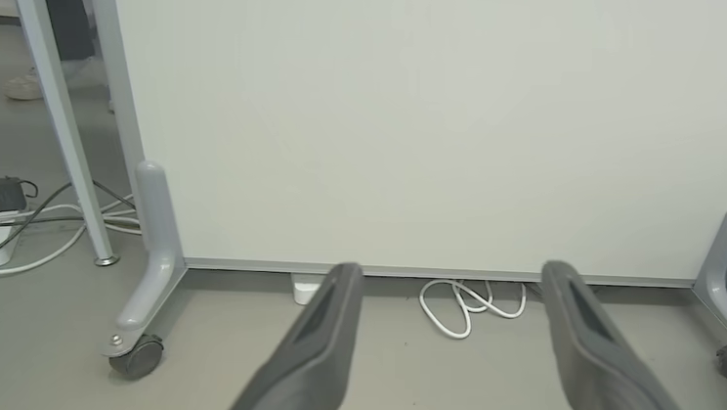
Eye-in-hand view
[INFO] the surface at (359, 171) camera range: 73.3 cm.
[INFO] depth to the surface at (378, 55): 65.2 cm.
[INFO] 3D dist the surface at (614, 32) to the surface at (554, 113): 13.1 cm.
